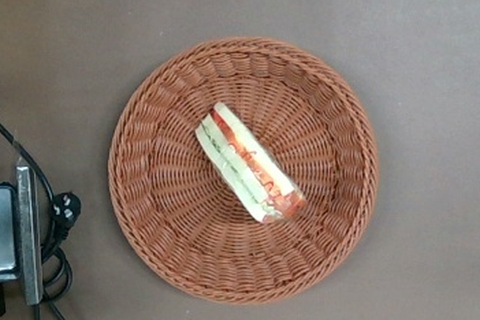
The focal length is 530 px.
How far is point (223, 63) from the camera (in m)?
0.572
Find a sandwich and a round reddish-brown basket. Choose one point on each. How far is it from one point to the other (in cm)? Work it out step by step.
Sandwich: at (248, 162), depth ~ 57.0 cm
Round reddish-brown basket: at (159, 218), depth ~ 62.1 cm
Offset across the image ~ 12.0 cm
Depth offset = 62.1 - 57.0 = 5.1 cm
Total distance = sqrt(offset across the image**2 + depth offset**2) = sqrt(12.0**2 + 5.1**2) = 13.0 cm
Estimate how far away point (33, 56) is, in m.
0.610
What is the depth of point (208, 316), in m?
0.663
